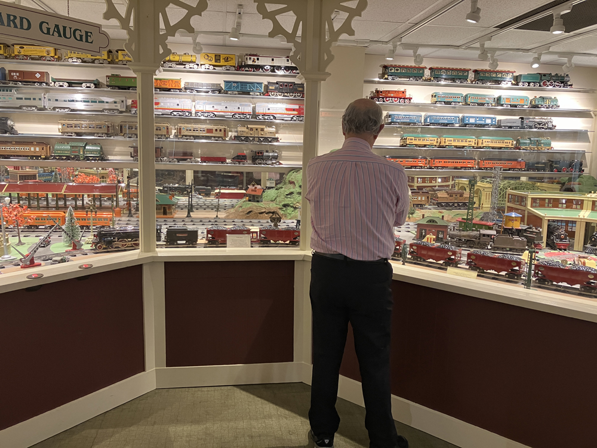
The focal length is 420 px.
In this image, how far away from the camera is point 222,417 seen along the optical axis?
8.19 ft

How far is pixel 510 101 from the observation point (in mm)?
5840

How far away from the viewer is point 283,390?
9.25 ft

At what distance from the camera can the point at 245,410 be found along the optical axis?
8.45 feet

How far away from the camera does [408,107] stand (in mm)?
5891

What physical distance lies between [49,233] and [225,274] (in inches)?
42.9

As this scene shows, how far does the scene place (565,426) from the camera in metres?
1.97

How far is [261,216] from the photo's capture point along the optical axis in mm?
3047

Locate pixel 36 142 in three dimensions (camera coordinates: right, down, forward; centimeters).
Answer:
(-185, -58, 294)

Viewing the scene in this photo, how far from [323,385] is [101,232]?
169cm

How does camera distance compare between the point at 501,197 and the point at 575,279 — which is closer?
the point at 575,279

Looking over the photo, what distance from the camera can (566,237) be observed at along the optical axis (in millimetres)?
2396

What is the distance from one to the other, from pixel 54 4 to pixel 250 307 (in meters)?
3.76

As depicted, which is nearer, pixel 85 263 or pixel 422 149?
pixel 85 263

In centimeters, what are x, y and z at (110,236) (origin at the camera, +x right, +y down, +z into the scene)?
(-122, 8, 269)

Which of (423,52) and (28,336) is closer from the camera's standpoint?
(28,336)

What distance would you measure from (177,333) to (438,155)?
304 centimetres

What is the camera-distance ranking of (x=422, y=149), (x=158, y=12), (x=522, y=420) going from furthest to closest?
(x=422, y=149) → (x=158, y=12) → (x=522, y=420)

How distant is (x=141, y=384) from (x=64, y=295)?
0.81m

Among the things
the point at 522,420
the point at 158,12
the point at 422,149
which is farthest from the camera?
the point at 422,149

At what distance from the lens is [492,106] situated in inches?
229

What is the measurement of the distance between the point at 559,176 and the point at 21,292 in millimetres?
3312

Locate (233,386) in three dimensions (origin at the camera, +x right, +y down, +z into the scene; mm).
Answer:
(-445, 1117, 2855)
